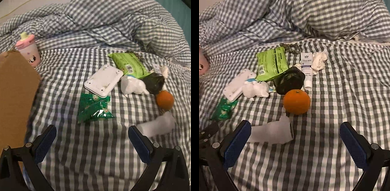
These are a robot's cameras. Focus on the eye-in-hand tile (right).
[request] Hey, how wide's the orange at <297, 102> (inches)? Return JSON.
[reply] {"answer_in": 2.2}
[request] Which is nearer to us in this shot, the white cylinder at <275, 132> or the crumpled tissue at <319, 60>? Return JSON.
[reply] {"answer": "white cylinder"}
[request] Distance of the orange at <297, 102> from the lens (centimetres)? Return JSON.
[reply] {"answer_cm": 21.7}
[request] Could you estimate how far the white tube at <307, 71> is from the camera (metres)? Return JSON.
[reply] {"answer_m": 0.281}
